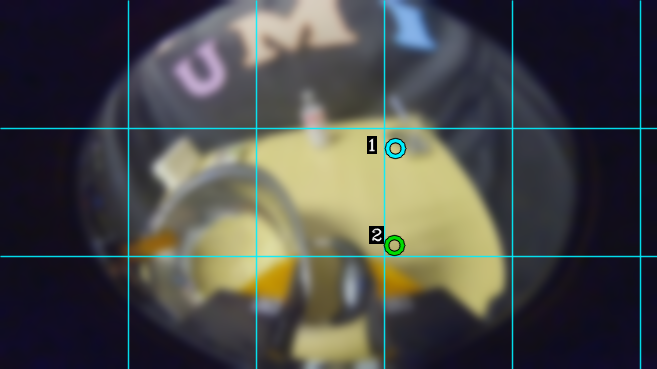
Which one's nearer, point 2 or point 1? Point 2.
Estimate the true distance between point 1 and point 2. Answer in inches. 11.9 inches.
